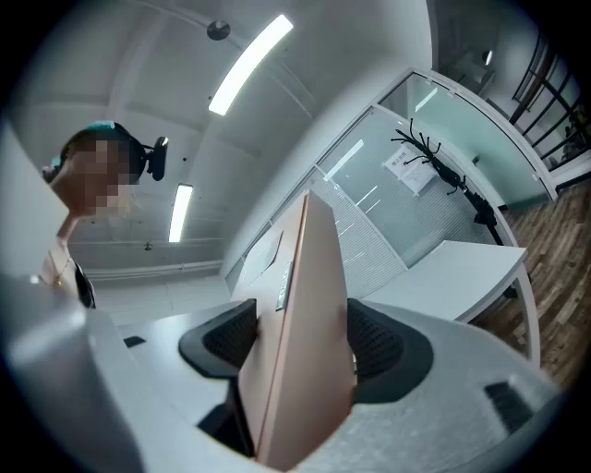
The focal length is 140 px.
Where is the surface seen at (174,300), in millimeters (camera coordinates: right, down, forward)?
(-2553, 1429, 2219)

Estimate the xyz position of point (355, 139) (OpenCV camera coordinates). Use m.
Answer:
(0.694, -1.101, 1.409)

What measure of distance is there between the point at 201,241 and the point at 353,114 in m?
3.716

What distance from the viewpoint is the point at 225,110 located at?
1.073 meters

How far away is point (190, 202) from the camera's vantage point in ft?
7.790

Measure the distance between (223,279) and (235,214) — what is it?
166.9 cm

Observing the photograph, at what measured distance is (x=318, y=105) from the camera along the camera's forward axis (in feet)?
5.360

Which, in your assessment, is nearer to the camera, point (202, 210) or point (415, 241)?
point (415, 241)

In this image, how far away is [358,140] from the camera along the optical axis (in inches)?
54.45

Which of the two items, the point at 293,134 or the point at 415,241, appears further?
the point at 293,134

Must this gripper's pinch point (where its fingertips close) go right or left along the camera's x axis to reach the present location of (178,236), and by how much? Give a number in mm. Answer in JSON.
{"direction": "left", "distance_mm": 1923}

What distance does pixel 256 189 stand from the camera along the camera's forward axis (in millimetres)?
2386

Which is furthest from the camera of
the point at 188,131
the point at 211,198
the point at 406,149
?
the point at 211,198

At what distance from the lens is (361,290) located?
4.533 feet

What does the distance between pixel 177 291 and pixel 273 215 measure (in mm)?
2732

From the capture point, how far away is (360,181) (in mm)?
1404

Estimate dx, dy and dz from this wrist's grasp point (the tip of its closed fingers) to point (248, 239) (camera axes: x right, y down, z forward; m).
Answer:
(-0.868, 0.074, 2.391)

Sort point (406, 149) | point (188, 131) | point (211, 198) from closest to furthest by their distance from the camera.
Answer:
point (406, 149), point (188, 131), point (211, 198)

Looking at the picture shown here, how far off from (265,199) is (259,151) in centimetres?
98.7

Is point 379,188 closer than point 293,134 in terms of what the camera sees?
Yes

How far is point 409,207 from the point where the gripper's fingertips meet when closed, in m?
1.518

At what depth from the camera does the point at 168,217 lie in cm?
225.5

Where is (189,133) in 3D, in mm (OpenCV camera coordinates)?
(-1605, -1497, 1531)

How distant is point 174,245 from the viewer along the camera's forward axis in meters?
2.475

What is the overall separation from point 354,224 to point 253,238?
169.8 centimetres

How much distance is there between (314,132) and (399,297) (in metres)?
2.100

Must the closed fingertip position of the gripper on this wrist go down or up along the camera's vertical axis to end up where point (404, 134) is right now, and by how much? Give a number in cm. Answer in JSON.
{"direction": "up", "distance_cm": 90.5}
